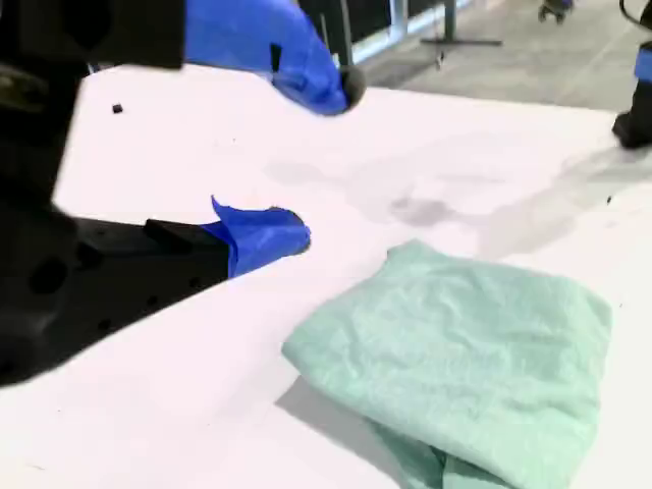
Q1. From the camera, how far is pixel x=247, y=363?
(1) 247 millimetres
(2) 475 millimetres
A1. 1

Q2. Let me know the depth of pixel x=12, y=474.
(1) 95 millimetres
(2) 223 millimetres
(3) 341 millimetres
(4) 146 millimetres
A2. 2

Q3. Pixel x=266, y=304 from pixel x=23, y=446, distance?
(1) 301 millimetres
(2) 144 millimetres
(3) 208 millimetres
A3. 2

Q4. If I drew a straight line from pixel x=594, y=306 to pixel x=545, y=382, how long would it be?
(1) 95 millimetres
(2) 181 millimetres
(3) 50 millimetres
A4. 3

